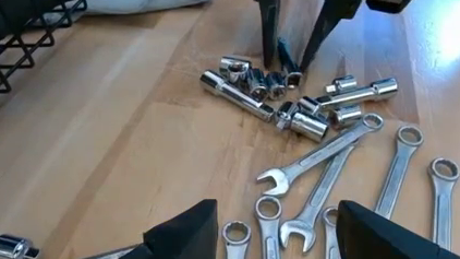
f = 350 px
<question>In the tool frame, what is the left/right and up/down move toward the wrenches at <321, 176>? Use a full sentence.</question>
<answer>In gripper coordinates, pointing the fingers straight at the wrenches at <321, 176> calls for a shift of 4.9 cm right and 4.2 cm down.</answer>
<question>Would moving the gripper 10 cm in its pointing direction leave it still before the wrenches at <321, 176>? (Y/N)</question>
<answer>Y</answer>
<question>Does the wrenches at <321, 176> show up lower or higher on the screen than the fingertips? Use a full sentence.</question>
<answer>In the photo, the wrenches at <321, 176> appears higher than the fingertips.</answer>
